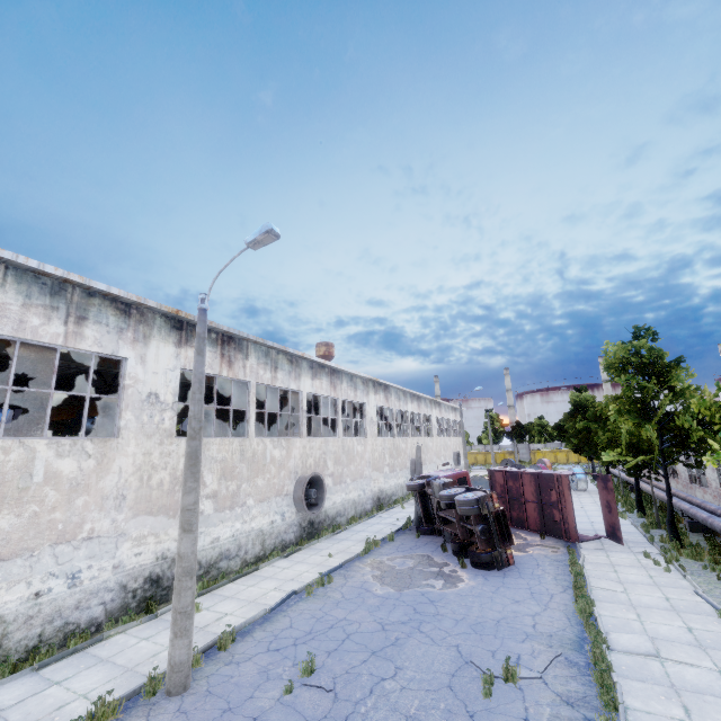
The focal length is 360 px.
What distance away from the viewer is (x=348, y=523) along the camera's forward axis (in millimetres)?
23156

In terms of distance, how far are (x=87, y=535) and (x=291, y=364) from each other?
11494 mm

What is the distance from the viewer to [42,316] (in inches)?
397

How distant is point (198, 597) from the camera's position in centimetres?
1240

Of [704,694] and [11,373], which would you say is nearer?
[704,694]

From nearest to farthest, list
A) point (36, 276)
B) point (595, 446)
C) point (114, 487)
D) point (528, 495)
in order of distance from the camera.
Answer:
point (36, 276), point (114, 487), point (528, 495), point (595, 446)

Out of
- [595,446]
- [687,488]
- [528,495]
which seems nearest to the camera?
[528,495]

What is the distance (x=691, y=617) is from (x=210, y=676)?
41.0ft

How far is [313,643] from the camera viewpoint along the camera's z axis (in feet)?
30.3

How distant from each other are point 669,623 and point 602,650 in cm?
345

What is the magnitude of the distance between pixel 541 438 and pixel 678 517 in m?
59.8

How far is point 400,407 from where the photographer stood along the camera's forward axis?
113 feet

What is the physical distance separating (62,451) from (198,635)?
20.8 ft

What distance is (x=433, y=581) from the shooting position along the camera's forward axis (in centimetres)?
1302

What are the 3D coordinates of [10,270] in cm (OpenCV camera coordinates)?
(-931, -238, 959)

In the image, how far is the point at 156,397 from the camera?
1273cm

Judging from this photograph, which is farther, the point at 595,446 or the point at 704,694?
the point at 595,446

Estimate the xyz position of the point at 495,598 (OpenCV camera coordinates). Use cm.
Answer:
(428, 757, 1145)

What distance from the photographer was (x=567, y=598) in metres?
11.3

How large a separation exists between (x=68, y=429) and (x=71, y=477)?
10.6m

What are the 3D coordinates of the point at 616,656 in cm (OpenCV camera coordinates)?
(587, 677, 825)

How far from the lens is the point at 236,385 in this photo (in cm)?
2002

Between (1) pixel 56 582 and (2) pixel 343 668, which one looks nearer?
(2) pixel 343 668
